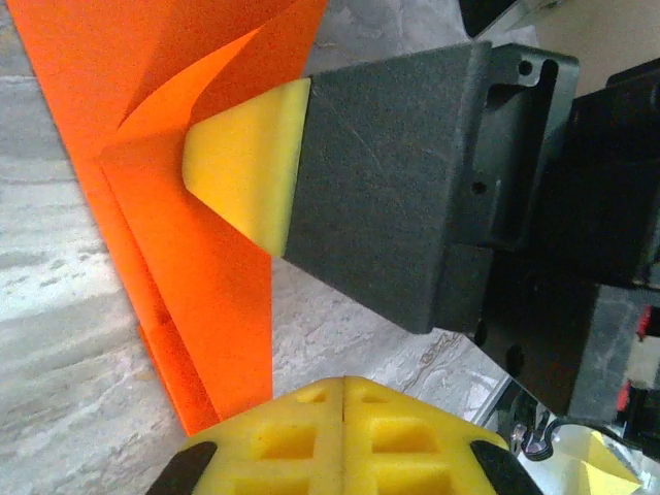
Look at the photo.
Checking: how far is the spot at pixel (194, 43) from my camera right now?
[a] 10.1 centimetres
[b] 21.1 centimetres
[c] 2.3 centimetres
[d] 4.9 centimetres
Answer:
a
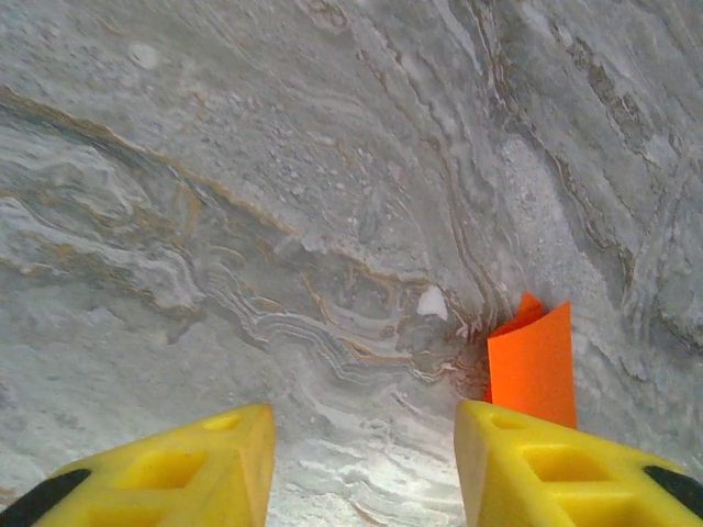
Checking: how far is the spot at pixel (529, 201) from my camera right now?
[a] 9.4 centimetres
[b] 16.4 centimetres
[c] 49.7 centimetres
[d] 28.6 centimetres
Answer:
d
